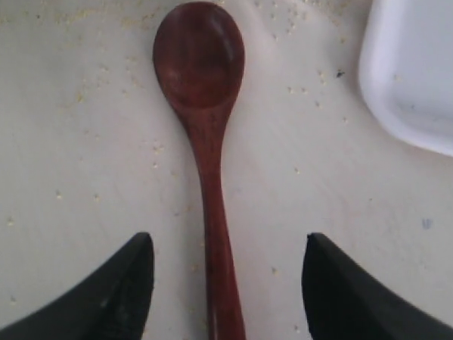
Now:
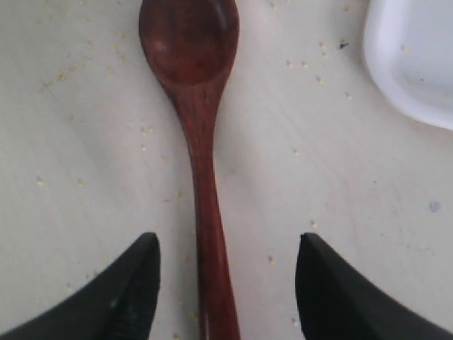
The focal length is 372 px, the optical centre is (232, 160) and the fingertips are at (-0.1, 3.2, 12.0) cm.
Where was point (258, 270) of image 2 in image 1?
[263, 281]
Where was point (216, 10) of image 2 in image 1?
[224, 43]
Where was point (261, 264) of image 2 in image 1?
[265, 275]
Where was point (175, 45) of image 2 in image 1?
[186, 73]
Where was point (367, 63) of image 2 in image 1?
[362, 91]
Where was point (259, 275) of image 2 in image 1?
[264, 285]
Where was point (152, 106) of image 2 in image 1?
[164, 127]
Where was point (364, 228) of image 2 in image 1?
[361, 242]
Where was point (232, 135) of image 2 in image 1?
[238, 156]
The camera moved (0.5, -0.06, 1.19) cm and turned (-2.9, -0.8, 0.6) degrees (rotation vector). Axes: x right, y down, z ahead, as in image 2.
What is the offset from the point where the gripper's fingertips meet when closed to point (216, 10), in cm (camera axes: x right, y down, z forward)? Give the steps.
Same point in image 1: (224, 43)
Lens distortion: small
Without the rotation = (224, 43) rotated by (2.9, 0.8, -0.6) degrees = (228, 22)
Parallax in x = 228 - 216 = 12 px
Pixels from centre = 228 - 232 = -4 px
Depth = (focal length * move right - pixels from centre * move ahead) / parallax = (372 * 0.5 - (-4) * 1.19) / 12 = (186 - (-4.76)) / 12 = 190.76 / 12 = 15.9 cm
Right of the camera = (x - centre x) * depth / focal length = (216 - 232) * 15.9 / 372 = -0.7 cm
Down from the camera = (y - centre y) * depth / focal length = (10 - 160) * 15.9 / 372 = -6.4 cm
From the fingertips = (right, down, depth) - fingertips = (-0.7, -6.4, 15.9) - (-0.1, 3.2, 12.0) = (-0.6, -9.6, 3.9) cm
Between the fingers? no
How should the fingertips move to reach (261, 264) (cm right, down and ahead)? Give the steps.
Same point in image 1: (265, 275)
Lens distortion: small
Without the rotation = (265, 275) rotated by (2.9, 0.8, -0.6) degrees = (271, 254)
Parallax in x = 271 - 261 = 10 px
Pixels from centre = 271 - 232 = 39 px
Depth = (focal length * move right - pixels from centre * move ahead) / parallax = (372 * 0.5 - 39 * 1.19) / 10 = (186 - 46.41) / 10 = 139.59 / 10 = 14.0 cm
Right of the camera = (x - centre x) * depth / focal length = (261 - 232) * 14.0 / 372 = 1.1 cm
Down from the camera = (y - centre y) * depth / focal length = (264 - 160) * 14.0 / 372 = 3.9 cm
From the fingertips = (right, down, depth) - fingertips = (1.1, 3.9, 14.0) - (-0.1, 3.2, 12.0) = (1.2, 0.7, 2.0) cm
Between the fingers? no
